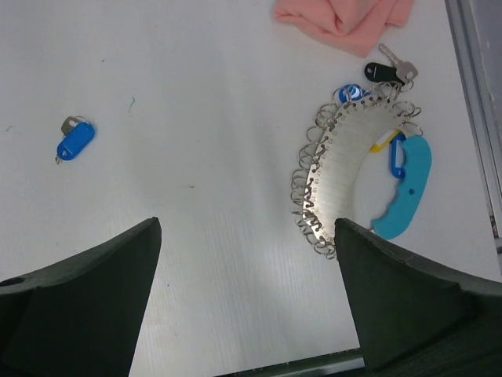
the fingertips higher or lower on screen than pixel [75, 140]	lower
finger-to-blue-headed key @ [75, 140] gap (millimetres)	265
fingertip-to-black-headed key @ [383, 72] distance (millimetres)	276
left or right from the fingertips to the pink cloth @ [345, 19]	right
